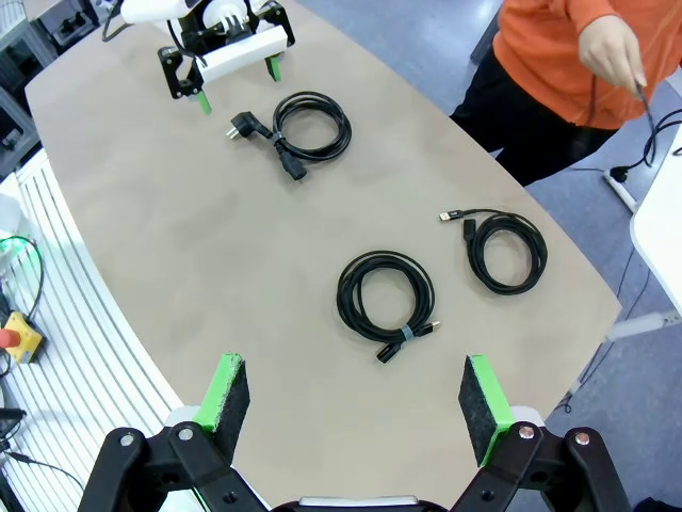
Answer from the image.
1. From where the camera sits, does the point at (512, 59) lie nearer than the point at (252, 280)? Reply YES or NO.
NO
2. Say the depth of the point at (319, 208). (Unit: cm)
Around 55.1 cm.
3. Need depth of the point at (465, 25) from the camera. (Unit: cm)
191.6 cm or so.
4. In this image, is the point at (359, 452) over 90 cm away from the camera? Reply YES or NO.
NO
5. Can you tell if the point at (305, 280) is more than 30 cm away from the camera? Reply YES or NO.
YES
